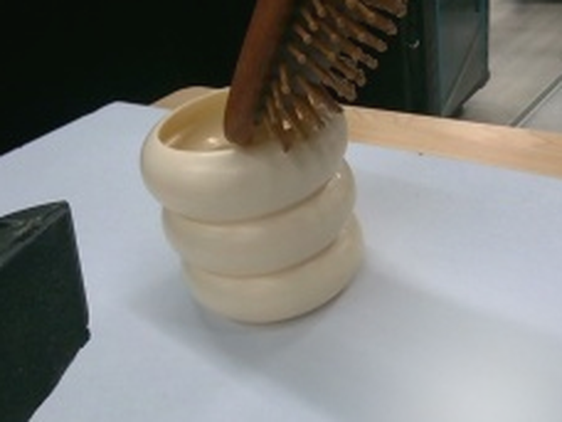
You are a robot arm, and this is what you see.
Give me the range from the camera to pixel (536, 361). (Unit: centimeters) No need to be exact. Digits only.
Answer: 22
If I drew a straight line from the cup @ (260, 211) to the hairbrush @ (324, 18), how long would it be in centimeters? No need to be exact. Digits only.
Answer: 9
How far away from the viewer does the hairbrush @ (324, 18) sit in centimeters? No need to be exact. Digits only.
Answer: 19
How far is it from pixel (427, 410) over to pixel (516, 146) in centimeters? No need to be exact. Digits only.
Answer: 27
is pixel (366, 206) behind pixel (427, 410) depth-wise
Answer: yes
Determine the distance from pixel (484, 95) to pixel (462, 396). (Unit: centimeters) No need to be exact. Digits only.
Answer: 222
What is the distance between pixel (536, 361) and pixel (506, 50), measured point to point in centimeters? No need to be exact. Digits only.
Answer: 271
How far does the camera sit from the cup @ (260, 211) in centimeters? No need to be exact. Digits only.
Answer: 24
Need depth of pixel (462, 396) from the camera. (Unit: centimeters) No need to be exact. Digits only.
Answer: 22
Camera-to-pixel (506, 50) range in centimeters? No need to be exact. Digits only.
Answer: 260
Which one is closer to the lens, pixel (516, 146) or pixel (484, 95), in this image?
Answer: pixel (516, 146)
